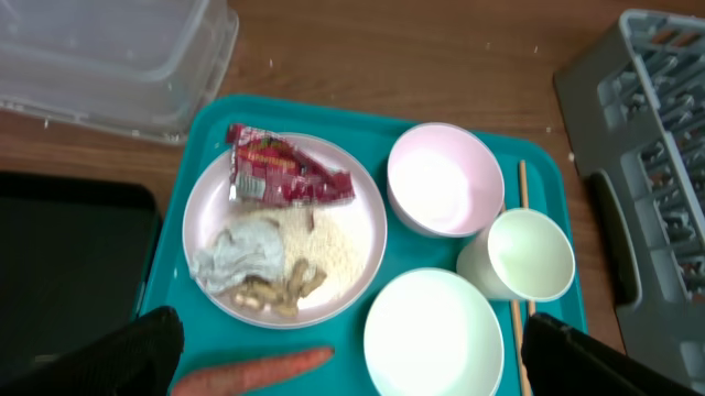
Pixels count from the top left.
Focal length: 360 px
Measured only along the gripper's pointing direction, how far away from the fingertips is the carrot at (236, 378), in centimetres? 11.4
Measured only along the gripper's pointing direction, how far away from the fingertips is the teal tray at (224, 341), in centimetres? 14.8
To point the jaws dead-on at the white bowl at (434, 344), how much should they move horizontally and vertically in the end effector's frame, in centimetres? right by 7.5 / down by 19.3
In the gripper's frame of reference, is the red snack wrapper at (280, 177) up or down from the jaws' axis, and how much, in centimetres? down by 6.2
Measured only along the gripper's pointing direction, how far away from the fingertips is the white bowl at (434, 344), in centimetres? 16.5
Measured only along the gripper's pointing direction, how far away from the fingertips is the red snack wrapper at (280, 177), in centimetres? 25.0
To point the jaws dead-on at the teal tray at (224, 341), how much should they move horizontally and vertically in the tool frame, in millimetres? left by 110 / down by 170
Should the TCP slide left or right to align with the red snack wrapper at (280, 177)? left
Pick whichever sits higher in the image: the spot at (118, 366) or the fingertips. the fingertips
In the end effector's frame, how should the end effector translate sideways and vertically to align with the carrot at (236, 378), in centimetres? left by 9.0 / down by 17.3
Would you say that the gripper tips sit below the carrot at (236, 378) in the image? no
